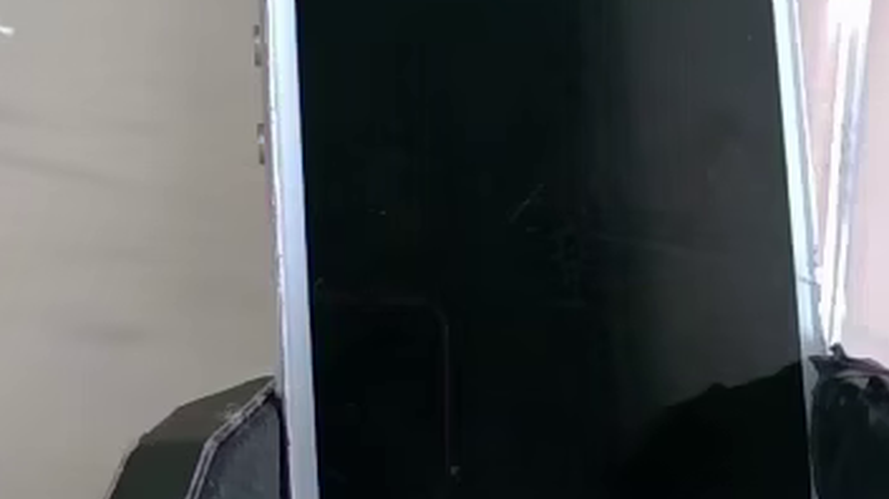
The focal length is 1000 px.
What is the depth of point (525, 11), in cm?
10.3
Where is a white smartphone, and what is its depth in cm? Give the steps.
Pixel: (540, 349)
Edge pixels: (283, 352), (813, 322)
Apparent size = sqrt((813 - 283)^2 + (352 - 322)^2) = 531 px
True size: about 5.4 cm
Depth = focal length * true size / apparent size = 1000 * 5.4 / 531 = 10.2 cm
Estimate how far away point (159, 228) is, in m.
0.107
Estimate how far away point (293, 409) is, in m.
0.095
